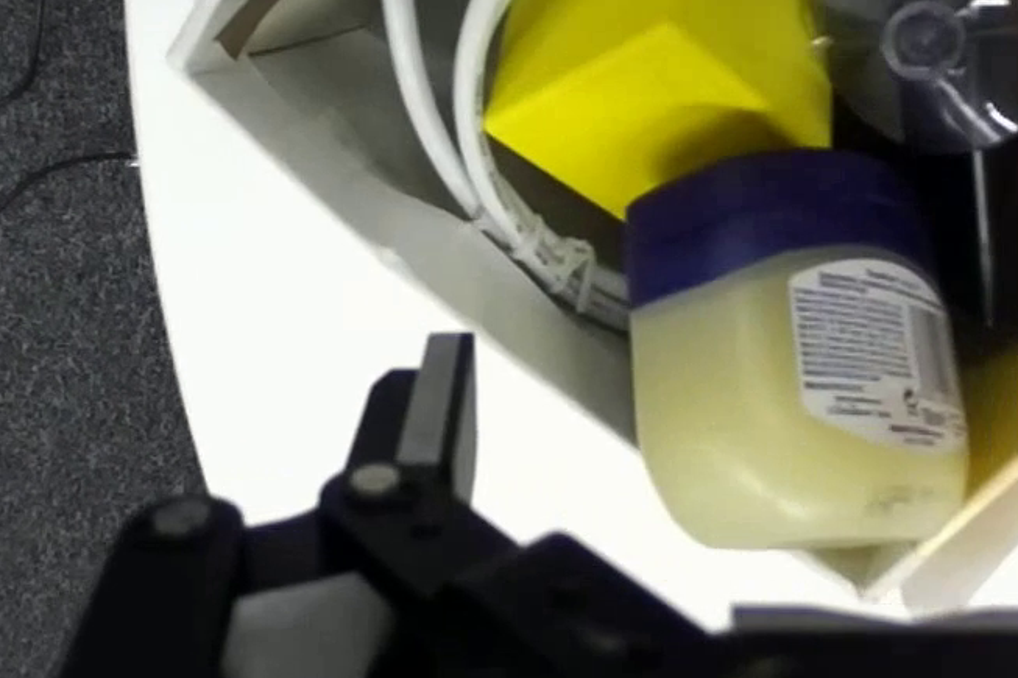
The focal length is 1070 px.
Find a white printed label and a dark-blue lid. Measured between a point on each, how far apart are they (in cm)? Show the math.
White printed label: at (869, 318), depth ≈ 18.0 cm
Dark-blue lid: at (778, 201), depth ≈ 18.7 cm
Gap across the image ≈ 2.4 cm
Depth gap = 18.7 - 18.0 = 0.7 cm
Straight-line distance = sqrt(gap across the image^2 + depth gap^2) = sqrt(2.4^2 + 0.7^2) = 2.5 cm
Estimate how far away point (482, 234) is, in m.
0.232
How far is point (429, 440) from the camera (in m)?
0.124
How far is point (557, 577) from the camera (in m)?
0.093
